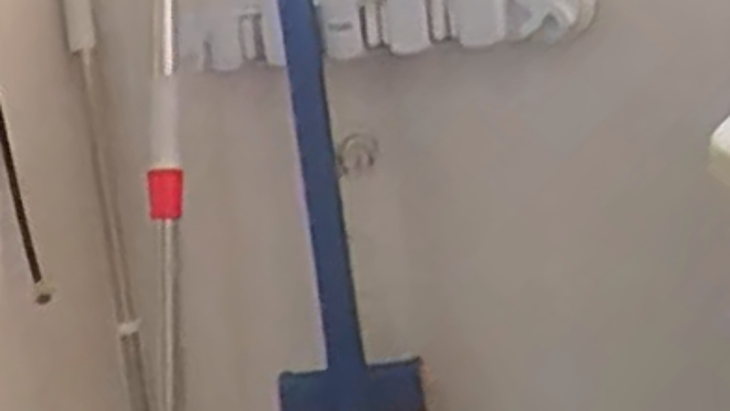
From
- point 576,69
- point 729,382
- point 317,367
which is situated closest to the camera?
point 729,382

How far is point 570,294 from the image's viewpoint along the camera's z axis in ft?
3.094

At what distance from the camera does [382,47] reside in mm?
1015

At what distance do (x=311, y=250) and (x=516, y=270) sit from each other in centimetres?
17.5

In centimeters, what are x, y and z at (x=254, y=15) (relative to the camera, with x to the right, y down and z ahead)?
(-9.7, -16.7, 104.9)

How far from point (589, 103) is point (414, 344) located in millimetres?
327

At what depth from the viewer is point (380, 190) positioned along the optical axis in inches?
44.11

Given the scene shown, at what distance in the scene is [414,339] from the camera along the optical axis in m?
1.126

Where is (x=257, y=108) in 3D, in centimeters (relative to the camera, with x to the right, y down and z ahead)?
(-9.7, -8.7, 108.0)

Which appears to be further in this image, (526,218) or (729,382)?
(526,218)

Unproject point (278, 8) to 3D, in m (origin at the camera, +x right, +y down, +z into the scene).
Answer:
(-0.073, -0.168, 1.015)

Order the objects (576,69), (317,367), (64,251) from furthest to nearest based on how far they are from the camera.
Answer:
(64,251) → (317,367) → (576,69)

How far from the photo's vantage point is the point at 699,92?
841 mm

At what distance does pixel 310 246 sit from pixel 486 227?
0.152m

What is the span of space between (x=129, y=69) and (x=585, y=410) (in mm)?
525

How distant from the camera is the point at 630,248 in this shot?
85.9 centimetres

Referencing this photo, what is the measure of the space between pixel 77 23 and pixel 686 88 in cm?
62.9

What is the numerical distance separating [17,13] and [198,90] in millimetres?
217

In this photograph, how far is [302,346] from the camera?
105.1 centimetres

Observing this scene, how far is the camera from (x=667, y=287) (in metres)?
0.830

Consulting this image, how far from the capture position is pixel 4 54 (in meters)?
1.224

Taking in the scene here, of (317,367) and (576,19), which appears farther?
(317,367)

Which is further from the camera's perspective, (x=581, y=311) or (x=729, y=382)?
(x=581, y=311)
